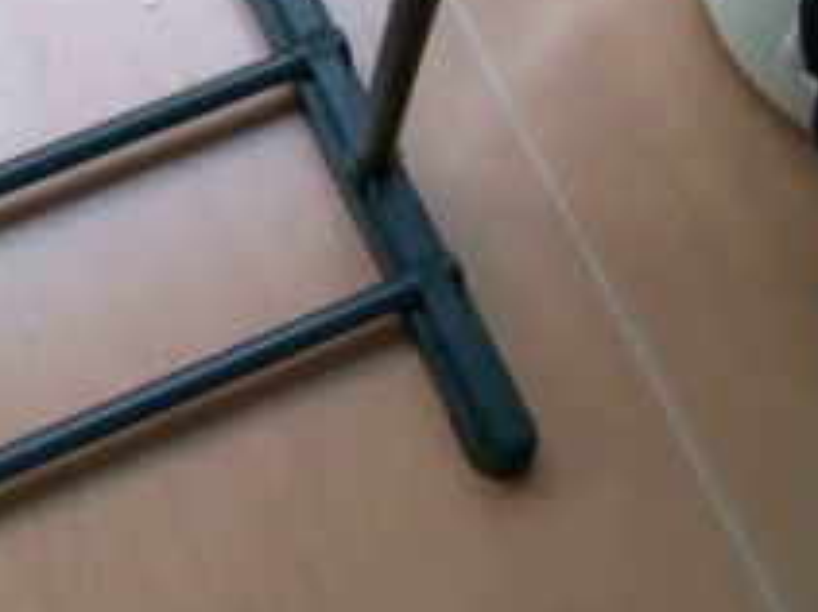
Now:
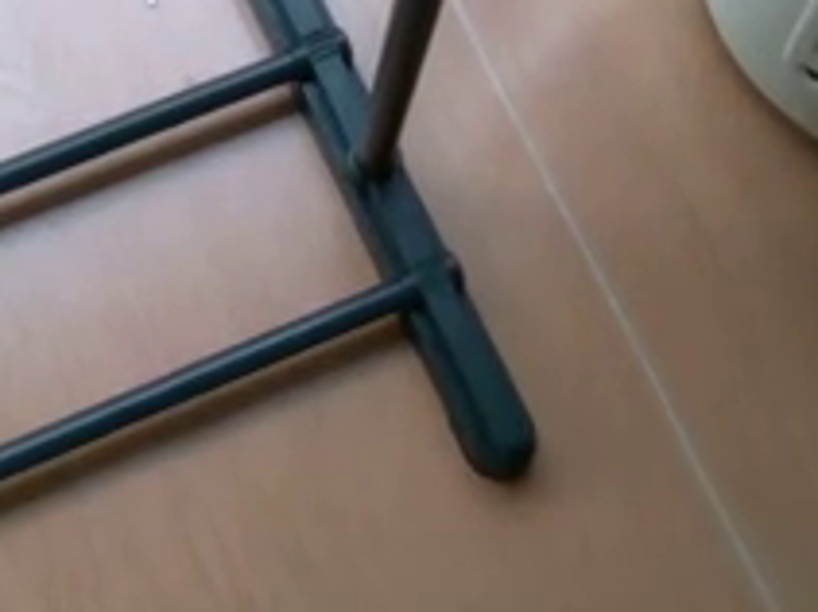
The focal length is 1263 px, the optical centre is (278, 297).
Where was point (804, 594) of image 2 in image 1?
[806, 591]
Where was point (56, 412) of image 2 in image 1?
[56, 414]
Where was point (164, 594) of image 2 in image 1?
[166, 596]
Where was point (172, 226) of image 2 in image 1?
[171, 227]
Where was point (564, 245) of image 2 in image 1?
[564, 244]
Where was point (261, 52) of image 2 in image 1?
[260, 51]
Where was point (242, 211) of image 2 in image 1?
[241, 211]
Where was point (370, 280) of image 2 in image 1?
[369, 279]
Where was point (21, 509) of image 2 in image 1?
[21, 511]
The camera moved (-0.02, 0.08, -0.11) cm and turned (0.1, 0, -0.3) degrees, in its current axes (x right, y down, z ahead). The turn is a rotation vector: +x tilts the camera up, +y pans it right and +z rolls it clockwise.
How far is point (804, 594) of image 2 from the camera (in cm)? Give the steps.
In image 1: (806, 591)
Lens distortion: small
Corrected for the turn = (806, 591) rotated by (-0.1, 0, 0.3) degrees = (805, 596)
Disparity in y = 596 - 594 = 2 px, too small to triangulate
Depth ≈ 60.2 cm
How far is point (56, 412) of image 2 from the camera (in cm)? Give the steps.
In image 1: (56, 414)
Lens distortion: small
Corrected for the turn = (56, 414) rotated by (-0.1, 0, 0.3) degrees = (55, 415)
Disparity in y = 415 - 412 = 3 px, too small to triangulate
Depth ≈ 63.1 cm
